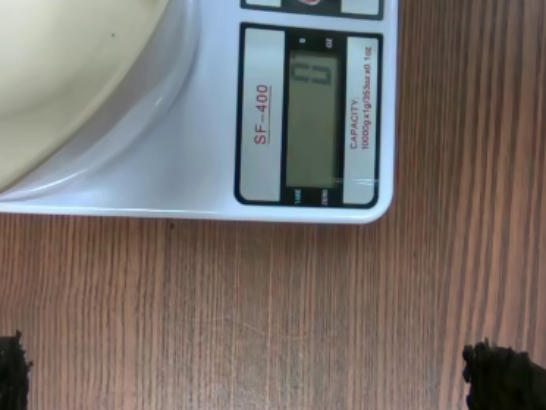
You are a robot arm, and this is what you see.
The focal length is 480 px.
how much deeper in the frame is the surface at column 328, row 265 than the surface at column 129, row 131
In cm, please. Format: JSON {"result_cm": 3.6}
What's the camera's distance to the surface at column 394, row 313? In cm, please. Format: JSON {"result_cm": 20.3}
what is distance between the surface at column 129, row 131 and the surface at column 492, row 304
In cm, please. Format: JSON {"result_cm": 16.3}
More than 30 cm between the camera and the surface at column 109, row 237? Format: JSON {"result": false}
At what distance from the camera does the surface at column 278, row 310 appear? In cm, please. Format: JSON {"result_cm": 20.1}
